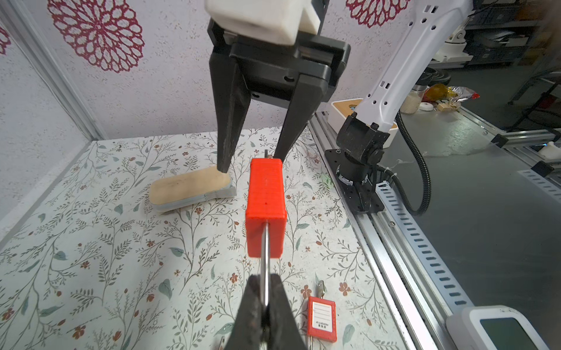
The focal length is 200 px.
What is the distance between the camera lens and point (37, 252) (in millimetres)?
383

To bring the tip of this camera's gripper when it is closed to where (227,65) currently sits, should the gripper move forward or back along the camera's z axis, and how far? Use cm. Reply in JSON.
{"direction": "forward", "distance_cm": 4.2}

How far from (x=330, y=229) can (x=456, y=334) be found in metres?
0.207

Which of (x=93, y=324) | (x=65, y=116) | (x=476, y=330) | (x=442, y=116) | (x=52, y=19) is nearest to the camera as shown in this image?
(x=476, y=330)

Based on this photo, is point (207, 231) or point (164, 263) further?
point (207, 231)

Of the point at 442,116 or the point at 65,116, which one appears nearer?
the point at 65,116

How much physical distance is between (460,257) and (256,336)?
1.537ft

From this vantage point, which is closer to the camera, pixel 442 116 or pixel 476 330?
pixel 476 330

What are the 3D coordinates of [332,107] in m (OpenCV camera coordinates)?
(0.217, -0.194, 0.616)

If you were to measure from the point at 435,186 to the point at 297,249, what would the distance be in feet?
1.223

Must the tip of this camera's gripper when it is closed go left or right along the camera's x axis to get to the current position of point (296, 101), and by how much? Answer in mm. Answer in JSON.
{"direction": "right", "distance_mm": 23}

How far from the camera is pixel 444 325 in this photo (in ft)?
0.932

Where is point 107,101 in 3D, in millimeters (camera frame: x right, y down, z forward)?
(-493, -213, 625)

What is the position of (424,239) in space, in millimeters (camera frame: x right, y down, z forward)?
(309, 119, 375)

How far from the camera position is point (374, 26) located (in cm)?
57.3

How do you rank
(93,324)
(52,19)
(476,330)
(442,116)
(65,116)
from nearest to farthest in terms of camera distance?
(476,330) → (93,324) → (52,19) → (65,116) → (442,116)

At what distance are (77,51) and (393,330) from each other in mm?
909

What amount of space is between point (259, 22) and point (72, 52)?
2.407 feet

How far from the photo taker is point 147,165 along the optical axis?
0.547 metres

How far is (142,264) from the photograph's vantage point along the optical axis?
0.361 metres

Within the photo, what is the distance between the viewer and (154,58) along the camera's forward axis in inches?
22.20

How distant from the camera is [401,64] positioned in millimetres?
323

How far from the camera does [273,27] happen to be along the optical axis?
0.084 metres

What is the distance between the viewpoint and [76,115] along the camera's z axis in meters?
0.619

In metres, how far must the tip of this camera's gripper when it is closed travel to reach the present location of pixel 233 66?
0.128

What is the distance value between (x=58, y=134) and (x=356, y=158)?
0.812 meters

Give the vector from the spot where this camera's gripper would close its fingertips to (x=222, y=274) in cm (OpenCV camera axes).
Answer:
(-7.0, 11.5, 25.0)
